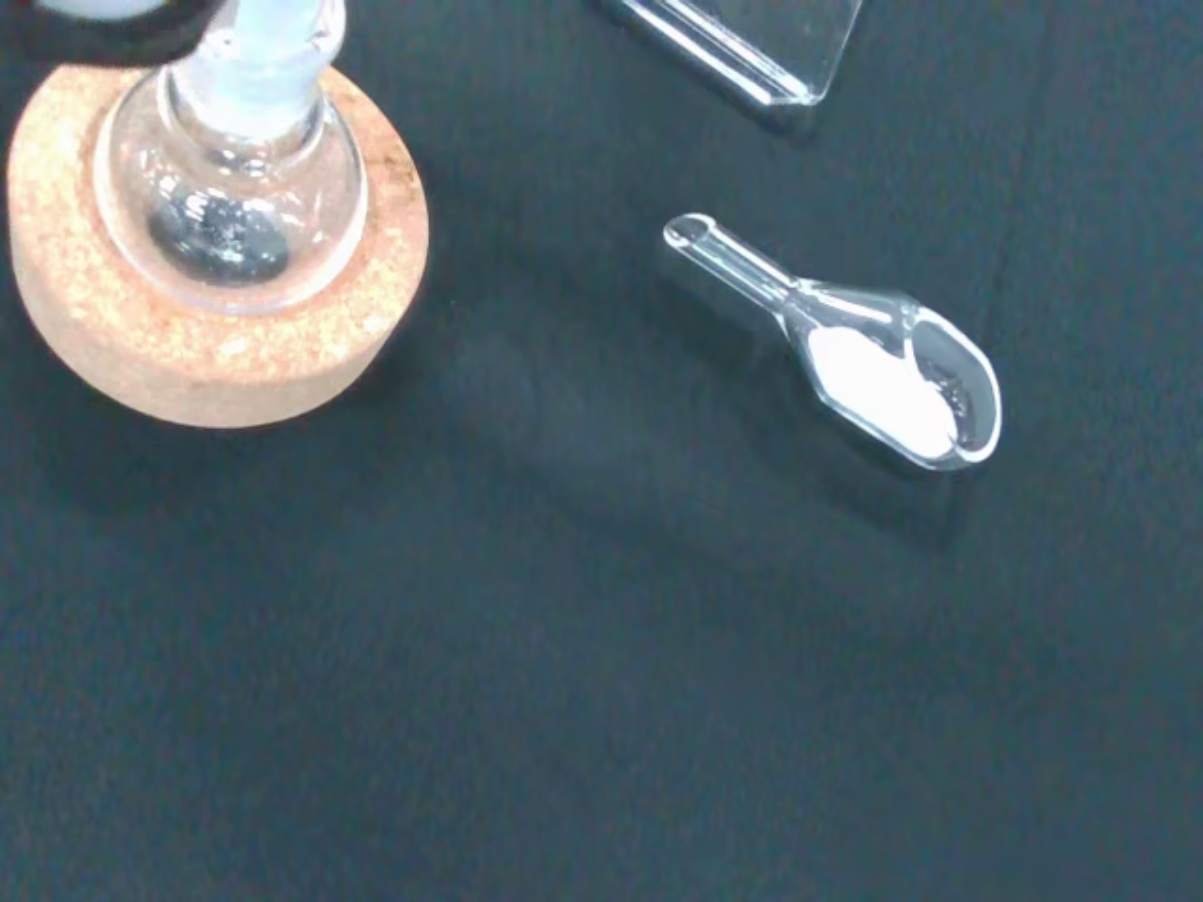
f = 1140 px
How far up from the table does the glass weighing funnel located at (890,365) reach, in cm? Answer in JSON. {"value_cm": 2.5}
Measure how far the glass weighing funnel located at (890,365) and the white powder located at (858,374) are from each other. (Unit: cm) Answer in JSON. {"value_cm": 0.9}
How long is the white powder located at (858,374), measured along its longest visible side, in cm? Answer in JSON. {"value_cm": 4.9}
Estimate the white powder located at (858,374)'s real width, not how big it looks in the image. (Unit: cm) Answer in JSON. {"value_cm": 1.9}
